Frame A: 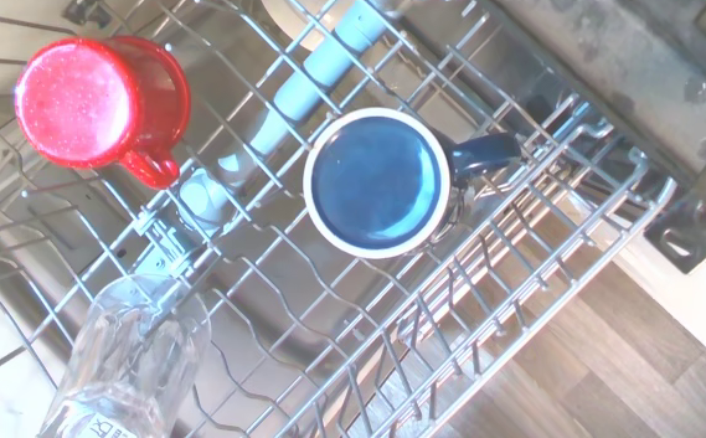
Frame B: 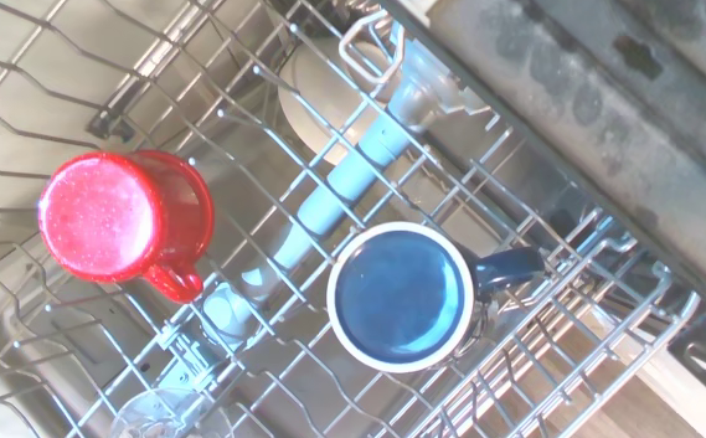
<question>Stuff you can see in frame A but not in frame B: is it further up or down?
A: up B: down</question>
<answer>B</answer>
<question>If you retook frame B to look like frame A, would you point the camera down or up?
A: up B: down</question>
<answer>B</answer>
